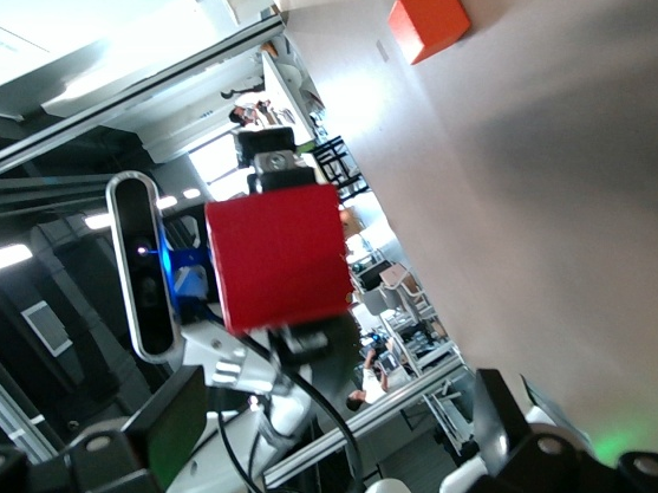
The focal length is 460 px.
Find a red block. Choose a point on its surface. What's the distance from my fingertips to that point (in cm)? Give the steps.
Where the fingertips would meet: pixel (345, 378), depth ~ 16.4 cm
Red block: pixel (428, 20), depth ~ 38.2 cm
Ahead = object depth - fingertip depth = 38.2 - 16.4 = 21.8 cm
Right of the fingertips ~ 5.5 cm
Down from the fingertips ~ -22.1 cm
Straight-line distance = sqrt(ahead**2 + right**2 + down**2) = sqrt(21.8**2 + 5.5**2 + (-22.1)**2) = 31.5 cm
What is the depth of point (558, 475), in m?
0.095
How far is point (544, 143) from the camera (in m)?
0.385
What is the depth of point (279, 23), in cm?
120.9
